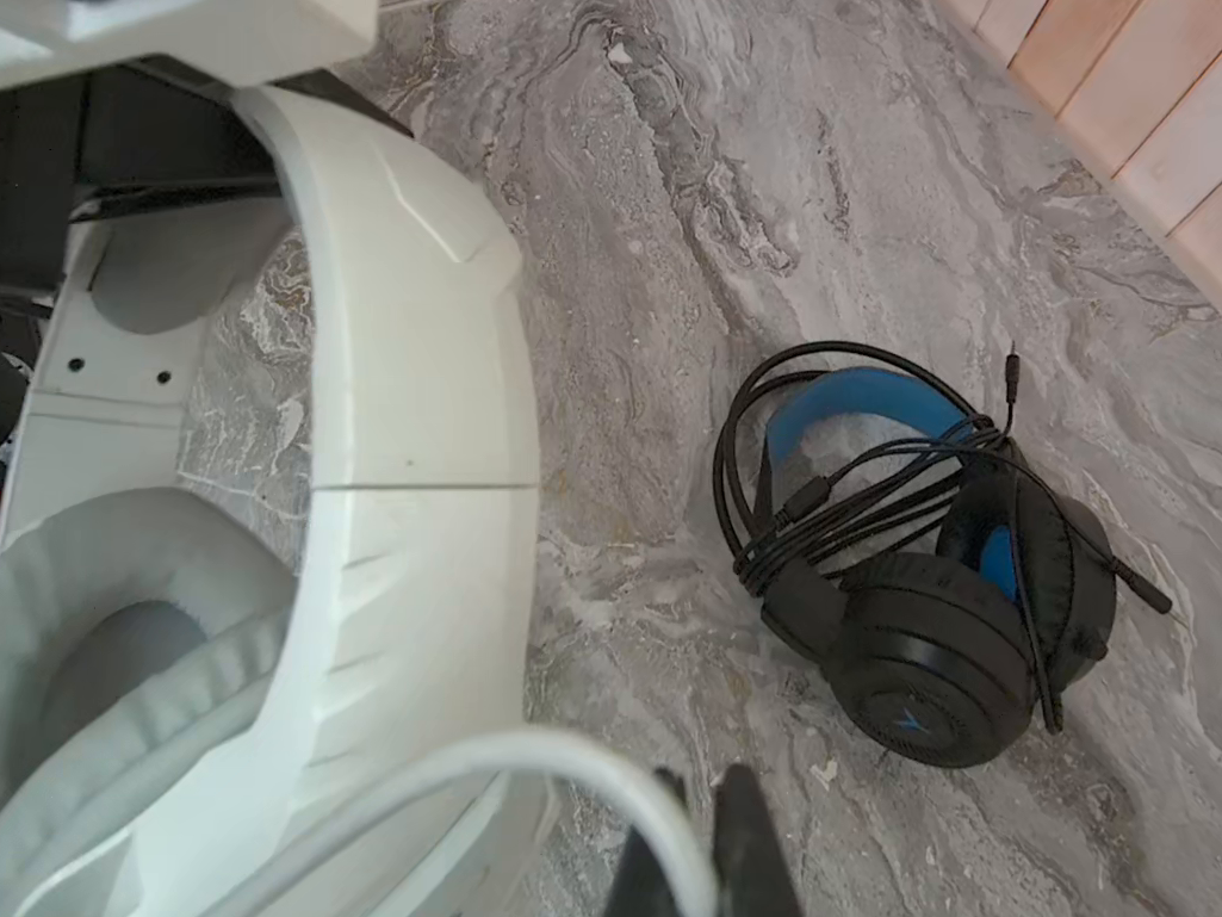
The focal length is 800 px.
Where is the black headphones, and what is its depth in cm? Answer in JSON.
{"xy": [953, 638], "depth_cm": 34.6}
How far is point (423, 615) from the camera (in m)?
0.125
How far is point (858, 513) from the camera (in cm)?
40.6
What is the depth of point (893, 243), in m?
0.585
